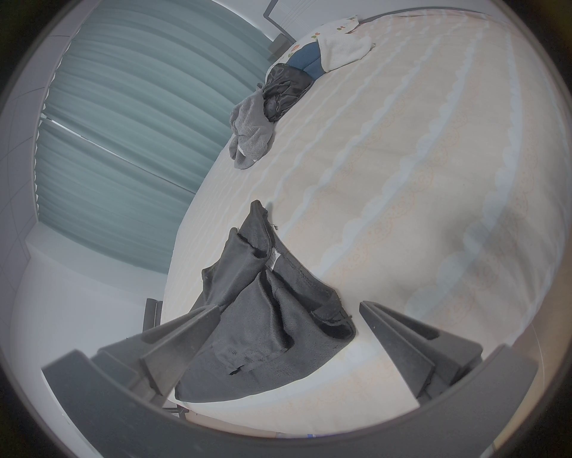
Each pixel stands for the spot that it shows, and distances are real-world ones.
The distance separating the point at (x=418, y=292) and the point at (x=303, y=214) is roughly five inches.
Between the point at (x=184, y=198) and the point at (x=418, y=292), the one lying at greater depth is the point at (x=184, y=198).
Between the point at (x=184, y=198) and the point at (x=242, y=233), the distance is sixty-seven inches.
